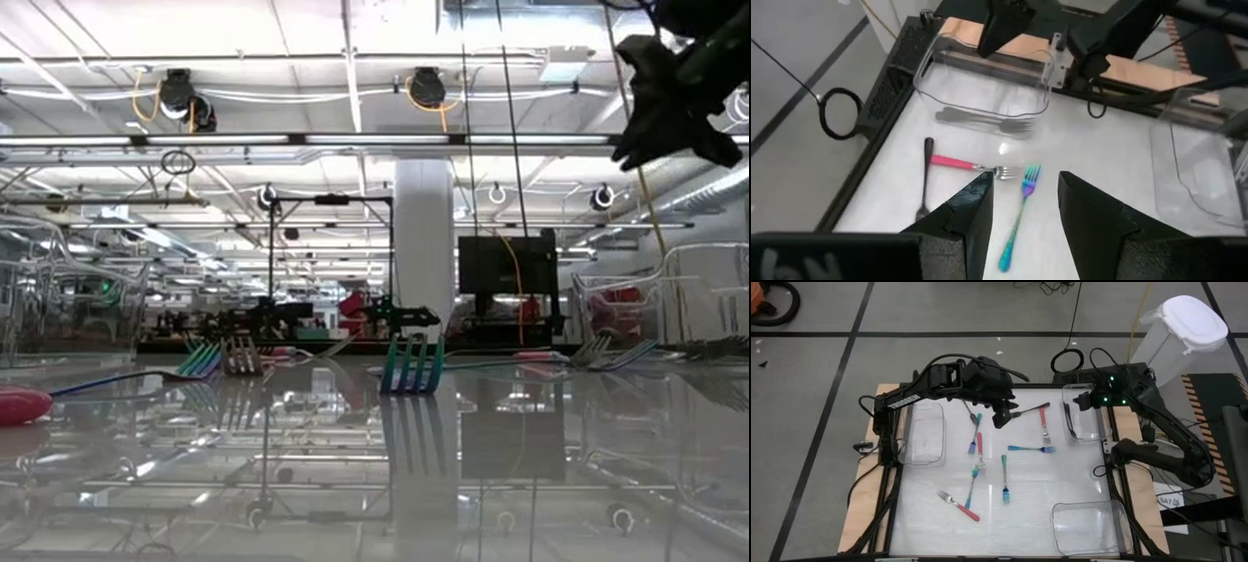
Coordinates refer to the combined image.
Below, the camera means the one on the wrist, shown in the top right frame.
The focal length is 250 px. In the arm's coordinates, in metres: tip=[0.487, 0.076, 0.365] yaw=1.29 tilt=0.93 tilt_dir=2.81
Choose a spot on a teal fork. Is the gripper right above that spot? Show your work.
Teal fork: at (1019, 213)
Going straight down, the gripper lands at: (994, 274)
Gap right in the picture ≈ 0.043 m
Gap up in the picture ≈ 0.099 m
Picture right, in the arm's axes = (cos(yaw), sin(yaw)) = (cos(1.29), sin(1.29)) = (0.277, 0.961)
Picture up, in the arm's axes = (-sin(yaw), cos(yaw)) = (-0.961, 0.277)
Move = gap right * picture right + gap up * picture up = 0.043 * (0.277, 0.961) + 0.099 * (-0.961, 0.277) = (-0.083, 0.069) m
Target = tip + move = (0.487, 0.076) + (-0.083, 0.069) = (0.404, 0.145) m
Distance to move = sqrt((-0.083)^2 + 0.069^2) = 0.108 m
Lined up (within 0.02 m)? 0.108 >= 0.02, so no
